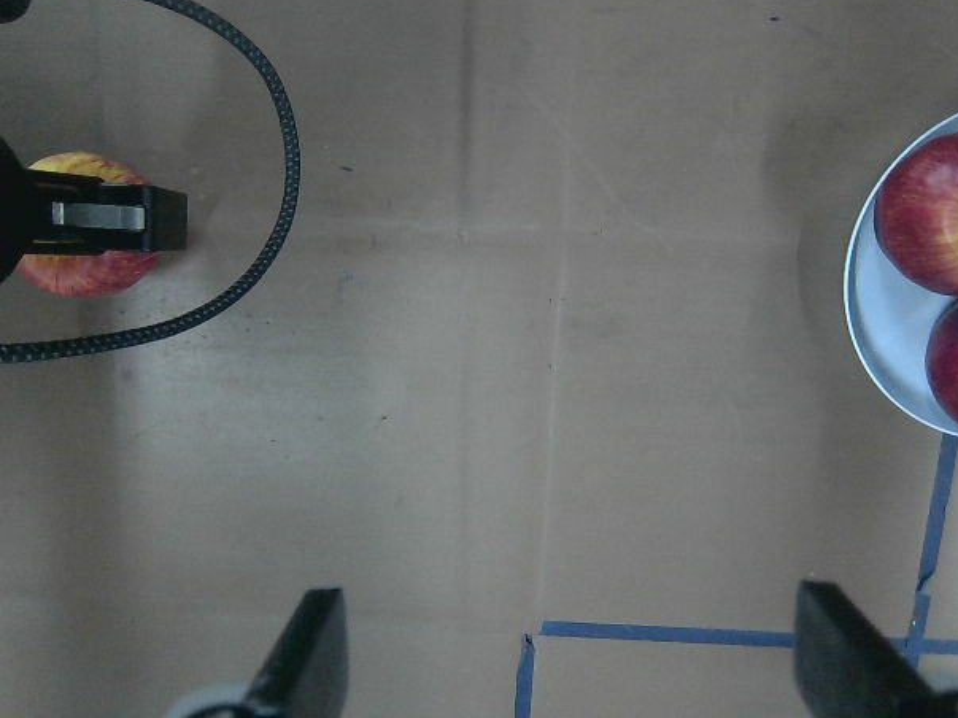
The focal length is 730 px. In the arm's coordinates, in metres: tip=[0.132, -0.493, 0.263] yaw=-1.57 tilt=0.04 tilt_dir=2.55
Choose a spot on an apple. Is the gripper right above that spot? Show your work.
Apple: pixel (947, 197)
Spot straight below the gripper: (544, 381)
Offset right in the image ≈ 0.184 m
Offset up in the image ≈ 0.096 m
Image right, in the arm's axes = (cos(yaw), sin(yaw)) = (cos(-1.57), sin(-1.57)) = (0.001, -1.000)
Image up, in the arm's axes = (-sin(yaw), cos(yaw)) = (1.000, 0.001)
Move = offset right · image right + offset up · image up = 0.184 · (0.001, -1.000) + 0.096 · (1.000, 0.001) = (0.096, -0.184) m
Goal = tip + move = (0.132, -0.493) + (0.096, -0.184) = (0.228, -0.677) m
Distance to move = √(0.096² + (-0.184)²) = 0.208 m
Lined up (within 0.02 m)? 0.208 ≥ 0.02, so no
